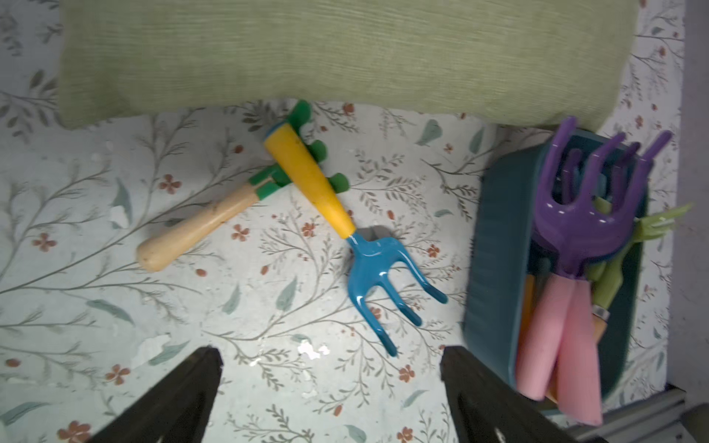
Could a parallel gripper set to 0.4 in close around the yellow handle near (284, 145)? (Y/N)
N
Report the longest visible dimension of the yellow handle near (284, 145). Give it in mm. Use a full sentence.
From one end to the other, the yellow handle near (284, 145) is roughly 102 mm.
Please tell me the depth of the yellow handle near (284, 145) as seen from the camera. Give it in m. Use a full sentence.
From the lens, the yellow handle near (284, 145) is about 0.193 m away.
